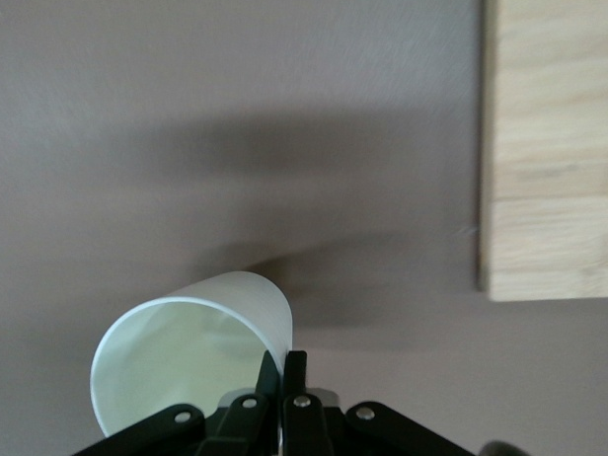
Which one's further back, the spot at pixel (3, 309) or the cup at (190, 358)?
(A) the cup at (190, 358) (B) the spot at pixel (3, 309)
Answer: B
